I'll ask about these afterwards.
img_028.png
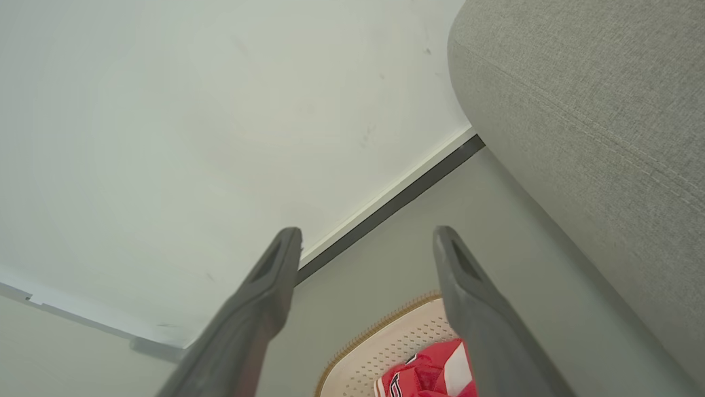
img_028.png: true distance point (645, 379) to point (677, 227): 30.3 cm
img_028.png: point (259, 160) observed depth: 69.8 cm
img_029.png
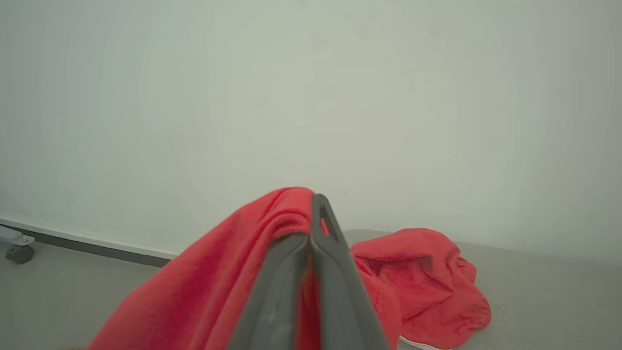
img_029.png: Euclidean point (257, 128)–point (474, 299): 56.0 cm
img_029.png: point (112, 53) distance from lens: 64.2 cm
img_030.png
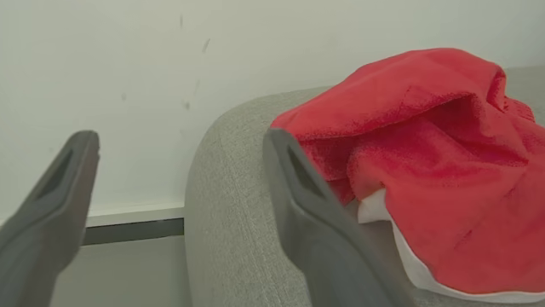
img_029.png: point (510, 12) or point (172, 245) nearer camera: point (510, 12)
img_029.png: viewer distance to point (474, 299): 30.4 cm
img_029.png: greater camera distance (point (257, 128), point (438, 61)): point (257, 128)
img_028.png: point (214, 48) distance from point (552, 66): 52.2 cm
